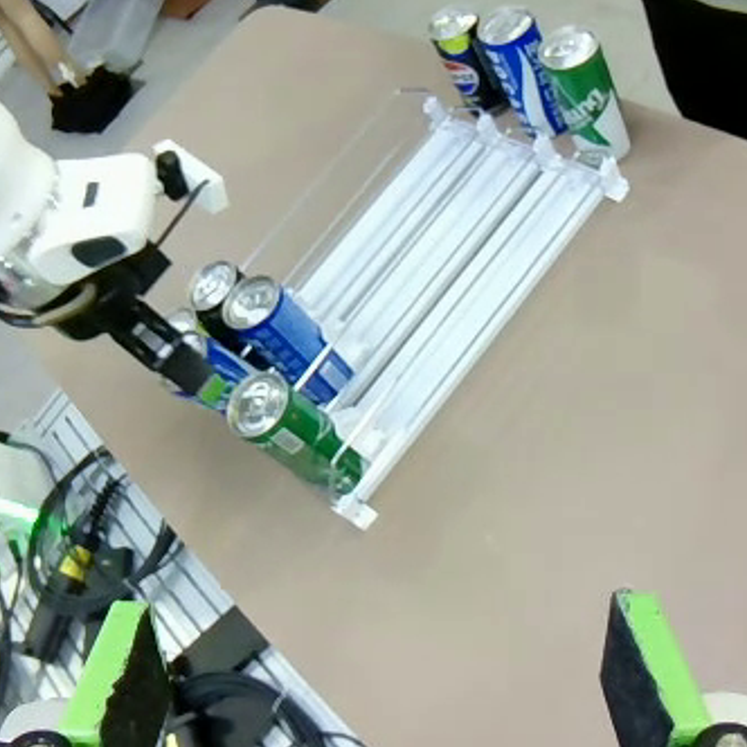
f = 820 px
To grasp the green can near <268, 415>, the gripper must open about 4.8 cm.
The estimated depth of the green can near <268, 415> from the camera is 57.5 cm.
